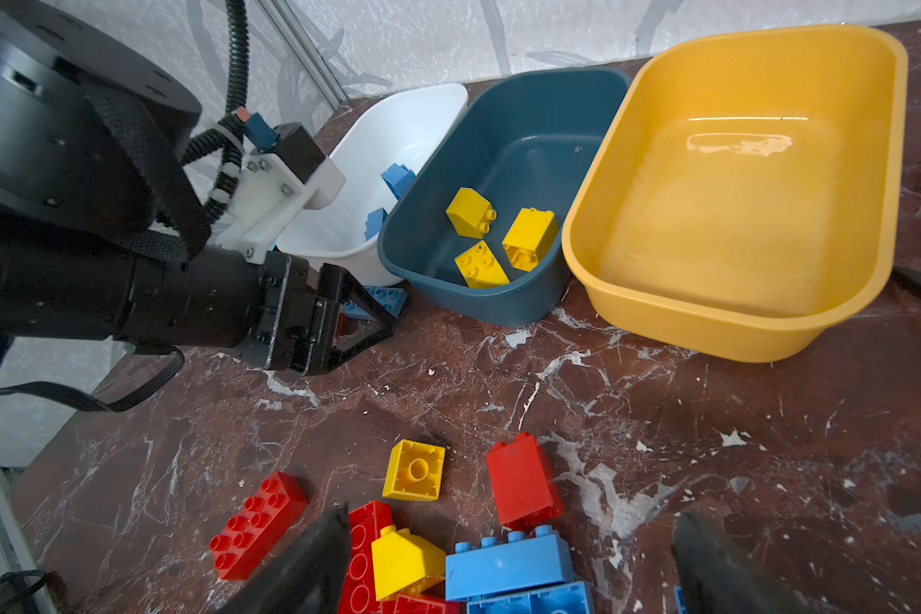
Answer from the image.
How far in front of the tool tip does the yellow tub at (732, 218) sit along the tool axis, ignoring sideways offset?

Approximately 220 mm

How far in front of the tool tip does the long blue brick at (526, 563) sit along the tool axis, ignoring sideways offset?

Approximately 53 mm

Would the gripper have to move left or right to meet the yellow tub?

Right

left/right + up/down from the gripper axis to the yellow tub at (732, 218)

176 mm to the right, then 24 mm up

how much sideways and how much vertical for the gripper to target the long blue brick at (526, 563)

12 mm to the right, then 102 mm down

